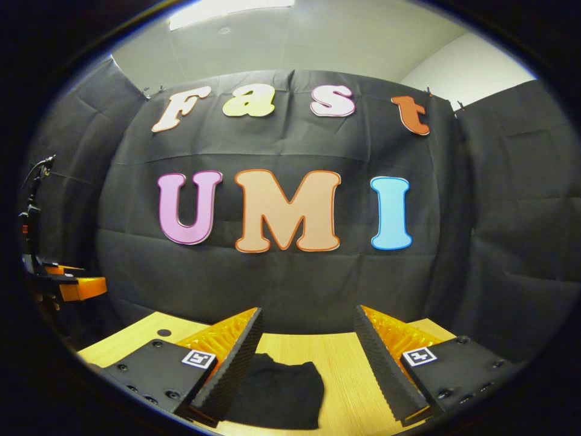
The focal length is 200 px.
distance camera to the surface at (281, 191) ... 64.6cm
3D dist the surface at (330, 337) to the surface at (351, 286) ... 21.7cm
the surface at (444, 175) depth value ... 65.6cm
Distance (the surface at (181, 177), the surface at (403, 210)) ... 82.7cm
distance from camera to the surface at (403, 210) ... 64.5cm
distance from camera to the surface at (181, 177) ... 65.9cm
